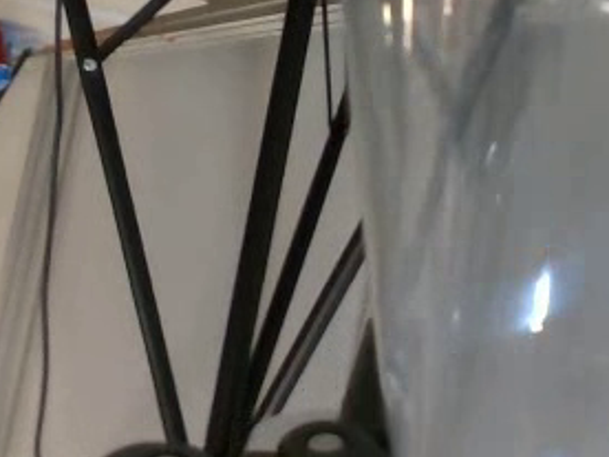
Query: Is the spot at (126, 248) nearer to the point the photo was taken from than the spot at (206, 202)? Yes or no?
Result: Yes
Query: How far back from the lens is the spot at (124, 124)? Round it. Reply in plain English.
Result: 2.2 m, roughly.
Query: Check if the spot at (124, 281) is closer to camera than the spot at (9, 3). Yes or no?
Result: No
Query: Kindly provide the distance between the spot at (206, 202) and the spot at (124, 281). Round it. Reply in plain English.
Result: 0.4 m or so.
